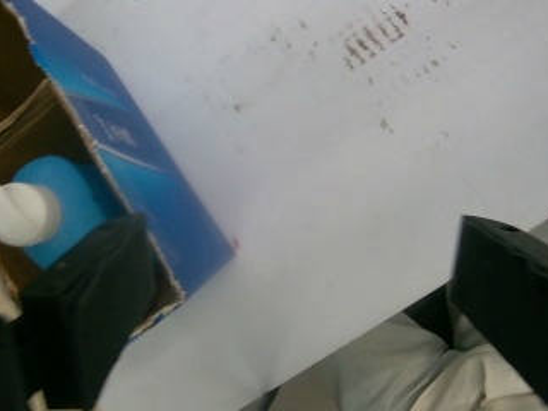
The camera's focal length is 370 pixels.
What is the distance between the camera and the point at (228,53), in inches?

15 in

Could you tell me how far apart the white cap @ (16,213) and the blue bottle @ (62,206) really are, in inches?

1 in

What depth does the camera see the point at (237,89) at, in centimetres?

37 cm

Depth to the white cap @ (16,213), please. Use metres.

0.18 m

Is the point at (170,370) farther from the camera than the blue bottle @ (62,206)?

yes

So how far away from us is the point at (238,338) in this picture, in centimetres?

38 cm

